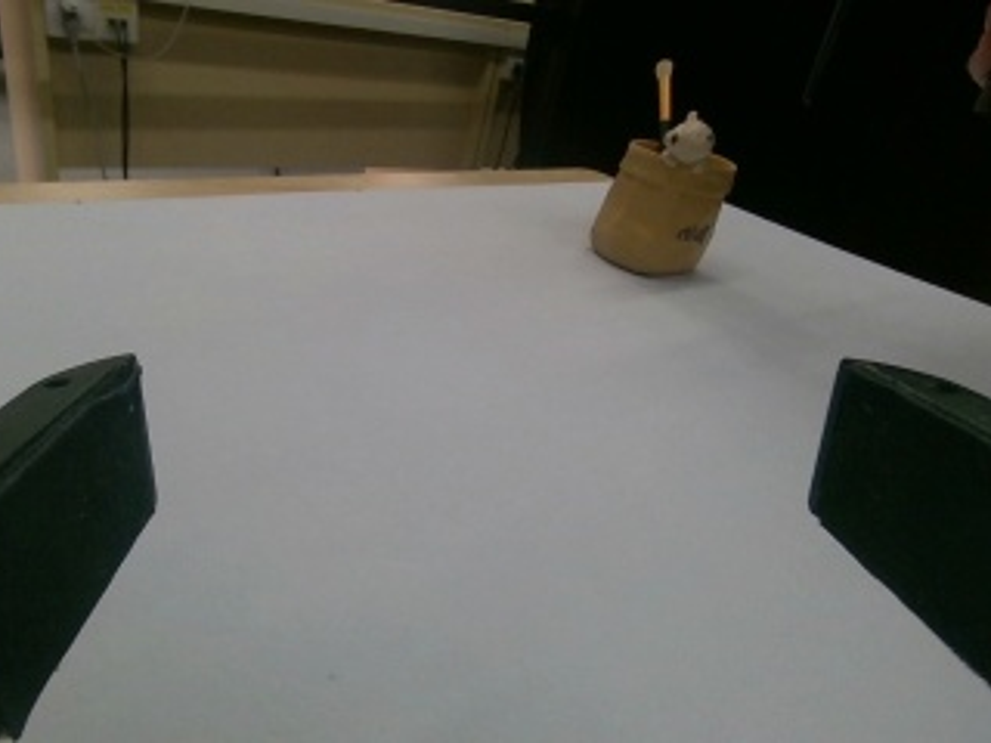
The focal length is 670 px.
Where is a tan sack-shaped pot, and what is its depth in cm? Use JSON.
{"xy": [654, 224], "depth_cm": 44.1}
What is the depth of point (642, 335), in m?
0.375
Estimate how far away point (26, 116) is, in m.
1.510
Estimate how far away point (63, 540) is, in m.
0.072
